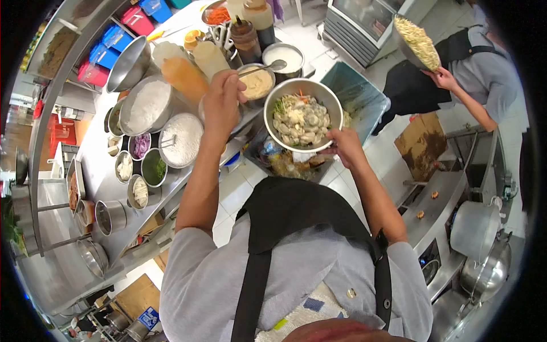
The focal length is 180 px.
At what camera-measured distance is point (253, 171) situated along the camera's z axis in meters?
1.36

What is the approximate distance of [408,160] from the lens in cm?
120.0

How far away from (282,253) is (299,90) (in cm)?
41.1

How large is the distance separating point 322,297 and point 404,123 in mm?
1743

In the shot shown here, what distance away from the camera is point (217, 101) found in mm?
268

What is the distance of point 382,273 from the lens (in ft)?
0.55

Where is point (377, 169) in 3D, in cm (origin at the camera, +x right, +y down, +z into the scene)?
(90.2, -1.9, 122.5)

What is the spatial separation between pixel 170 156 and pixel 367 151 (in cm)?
134.6

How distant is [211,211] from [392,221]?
39.8cm

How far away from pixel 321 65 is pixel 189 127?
1.36 meters

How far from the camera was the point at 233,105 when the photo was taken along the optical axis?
281mm

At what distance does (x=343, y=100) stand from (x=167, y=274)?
119.7 centimetres

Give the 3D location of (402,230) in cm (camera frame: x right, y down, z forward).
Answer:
(29.9, 12.8, 28.3)

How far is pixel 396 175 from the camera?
3.934 feet

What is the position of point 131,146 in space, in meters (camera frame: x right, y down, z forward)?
(-0.481, -0.094, 0.488)

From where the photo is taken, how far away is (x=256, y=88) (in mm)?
458

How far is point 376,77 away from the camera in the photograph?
49.47 inches

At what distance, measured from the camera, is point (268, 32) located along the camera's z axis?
0.39 meters
